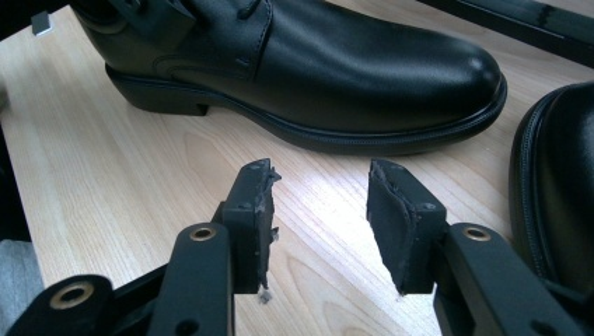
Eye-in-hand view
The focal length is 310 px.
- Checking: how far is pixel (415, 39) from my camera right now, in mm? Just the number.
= 163
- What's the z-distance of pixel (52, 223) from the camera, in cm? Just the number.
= 21.5
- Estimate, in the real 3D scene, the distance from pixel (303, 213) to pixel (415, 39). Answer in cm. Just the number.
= 11.5
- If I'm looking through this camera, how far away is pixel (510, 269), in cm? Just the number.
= 5.8
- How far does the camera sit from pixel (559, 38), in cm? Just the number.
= 20.5
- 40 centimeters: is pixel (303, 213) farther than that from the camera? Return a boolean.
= False
